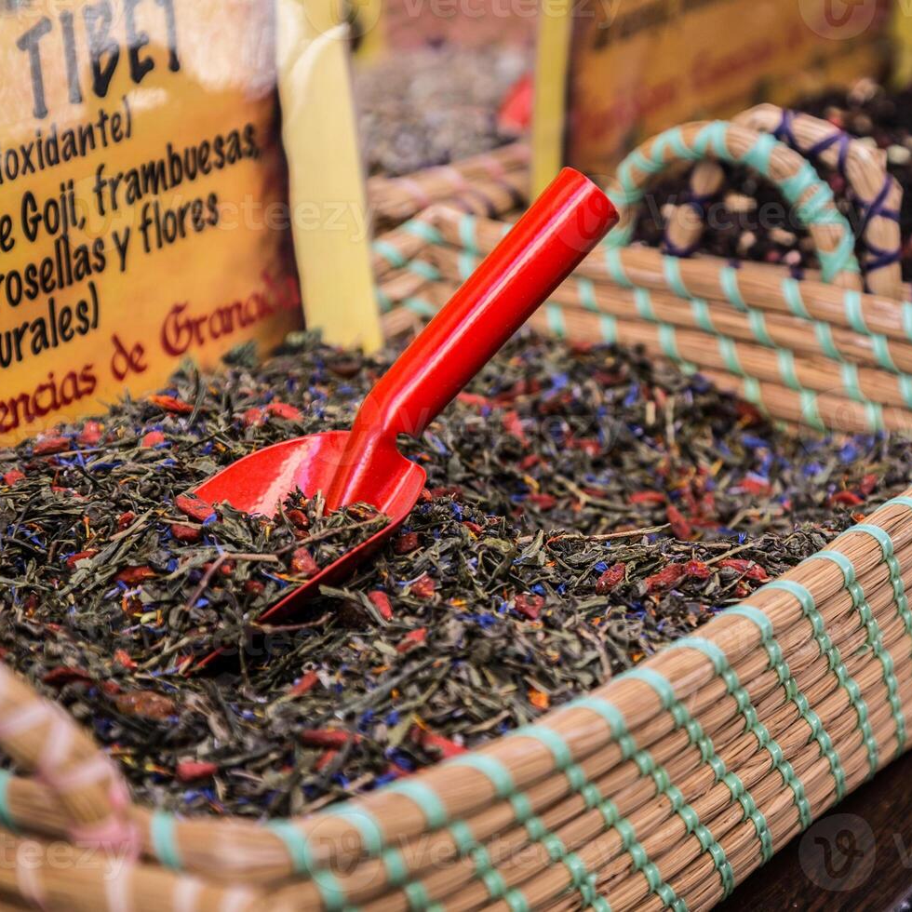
(1) Check whether the basket handle located at (x=757, y=159) measures more than 5 centimeters from side to side.
Solution: Yes
(2) Depth of the basket handle located at (x=757, y=159) from the viewer? Answer in a sentence.
Solution: The camera is 70.9 centimeters from the basket handle located at (x=757, y=159).
(3) the depth at the red plastic scoop located at (x=421, y=378)? Tell me briefly.
Solution: About 63.1 centimeters from the camera.
